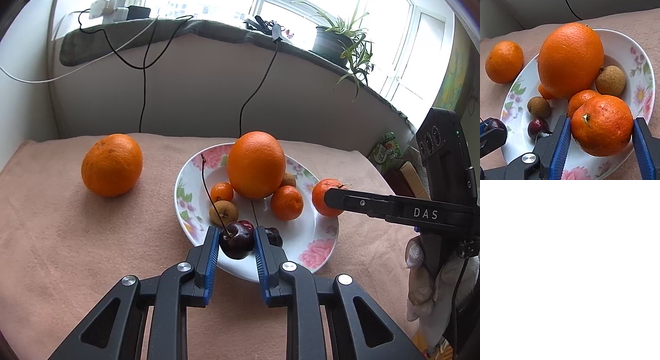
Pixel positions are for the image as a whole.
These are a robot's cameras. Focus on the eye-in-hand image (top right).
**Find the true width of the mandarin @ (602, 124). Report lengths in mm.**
37

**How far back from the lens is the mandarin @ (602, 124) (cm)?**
10.4

